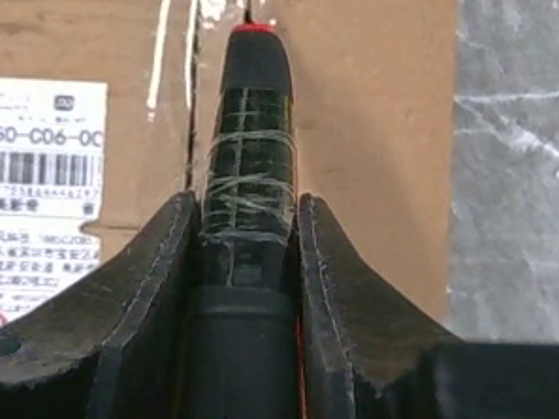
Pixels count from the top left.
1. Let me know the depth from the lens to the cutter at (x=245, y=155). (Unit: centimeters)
Estimated at 14.5 centimeters.
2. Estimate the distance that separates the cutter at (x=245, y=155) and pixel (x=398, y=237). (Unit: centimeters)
13.1 centimeters
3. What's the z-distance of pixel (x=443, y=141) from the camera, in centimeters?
I'd estimate 26.4 centimeters.
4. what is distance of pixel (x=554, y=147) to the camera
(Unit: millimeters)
462 millimeters.
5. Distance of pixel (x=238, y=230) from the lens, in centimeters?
About 12.6 centimeters.
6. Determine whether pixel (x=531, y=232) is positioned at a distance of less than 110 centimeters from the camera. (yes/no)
yes
